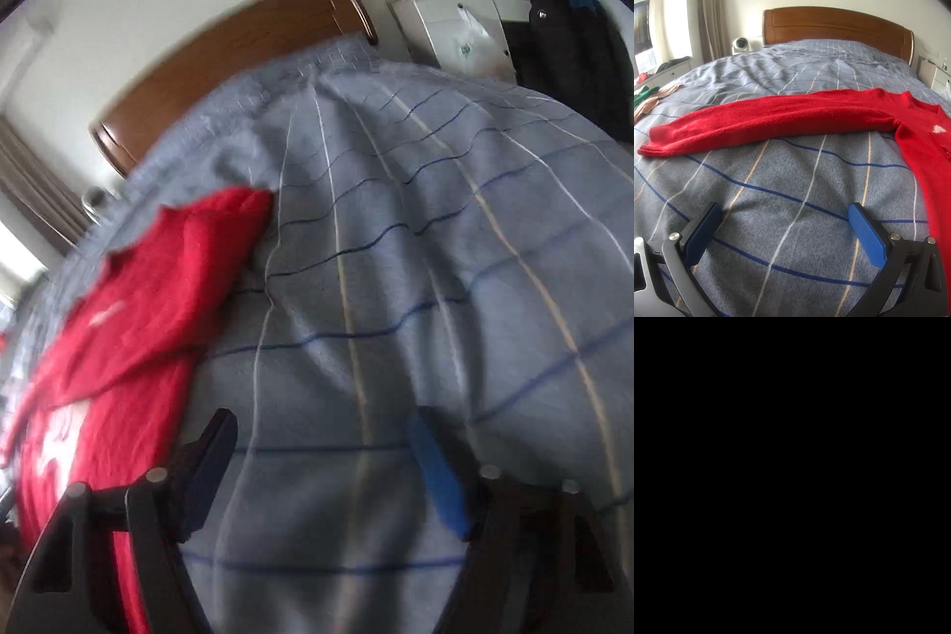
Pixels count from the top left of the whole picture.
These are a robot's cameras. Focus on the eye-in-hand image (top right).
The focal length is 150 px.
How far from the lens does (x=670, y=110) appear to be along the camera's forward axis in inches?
7.89

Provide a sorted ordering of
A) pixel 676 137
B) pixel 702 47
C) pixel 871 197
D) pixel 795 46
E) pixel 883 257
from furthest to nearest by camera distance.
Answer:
pixel 702 47 > pixel 795 46 > pixel 676 137 > pixel 871 197 > pixel 883 257

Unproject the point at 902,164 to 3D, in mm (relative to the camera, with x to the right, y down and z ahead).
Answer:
(103, 5, 114)

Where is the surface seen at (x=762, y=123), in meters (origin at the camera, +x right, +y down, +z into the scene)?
(-0.028, -0.034, 0.138)

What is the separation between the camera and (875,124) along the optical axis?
0.153 meters

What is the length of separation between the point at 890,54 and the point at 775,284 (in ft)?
6.272

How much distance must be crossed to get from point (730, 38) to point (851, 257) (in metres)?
2.533

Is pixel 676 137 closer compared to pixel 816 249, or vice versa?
pixel 816 249

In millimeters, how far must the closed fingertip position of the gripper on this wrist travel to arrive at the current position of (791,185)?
31

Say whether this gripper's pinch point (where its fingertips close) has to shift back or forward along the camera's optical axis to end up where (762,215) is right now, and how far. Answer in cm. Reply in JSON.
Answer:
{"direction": "back", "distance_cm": 4.1}

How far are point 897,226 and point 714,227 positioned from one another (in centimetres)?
12.2

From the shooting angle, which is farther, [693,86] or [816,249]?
[693,86]

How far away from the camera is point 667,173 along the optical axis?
106 millimetres

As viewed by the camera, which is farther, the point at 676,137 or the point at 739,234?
the point at 676,137

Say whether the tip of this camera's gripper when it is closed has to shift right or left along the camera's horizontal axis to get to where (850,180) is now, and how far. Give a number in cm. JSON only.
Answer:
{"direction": "right", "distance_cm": 5.2}

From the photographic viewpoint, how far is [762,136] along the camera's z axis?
0.138m

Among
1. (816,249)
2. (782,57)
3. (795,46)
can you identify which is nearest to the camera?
(816,249)

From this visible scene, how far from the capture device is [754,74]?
331 millimetres

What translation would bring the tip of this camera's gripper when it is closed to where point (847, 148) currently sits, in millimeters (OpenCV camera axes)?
(58, -46, 2)

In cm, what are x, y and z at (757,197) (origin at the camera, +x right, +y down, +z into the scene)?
(-2.3, 2.7, 9.8)

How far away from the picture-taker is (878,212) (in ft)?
0.284

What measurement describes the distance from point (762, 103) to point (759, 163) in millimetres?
101

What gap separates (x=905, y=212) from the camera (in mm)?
82

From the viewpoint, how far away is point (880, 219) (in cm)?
8.3

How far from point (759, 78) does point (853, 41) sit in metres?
1.369

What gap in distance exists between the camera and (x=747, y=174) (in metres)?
0.111

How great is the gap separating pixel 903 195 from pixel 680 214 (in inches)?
6.68
